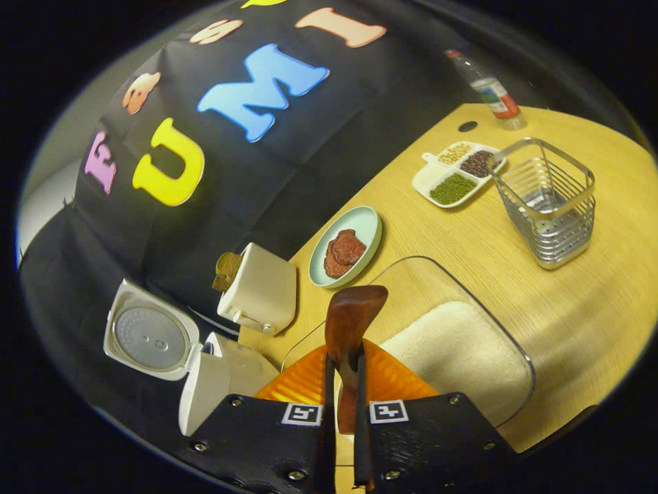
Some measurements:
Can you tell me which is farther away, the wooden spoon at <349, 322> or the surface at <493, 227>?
surface at <493, 227>
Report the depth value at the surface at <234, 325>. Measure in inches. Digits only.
39
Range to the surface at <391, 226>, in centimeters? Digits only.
40
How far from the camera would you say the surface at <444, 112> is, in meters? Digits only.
0.48
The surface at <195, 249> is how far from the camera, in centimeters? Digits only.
76
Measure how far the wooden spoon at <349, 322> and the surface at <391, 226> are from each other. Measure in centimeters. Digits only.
33
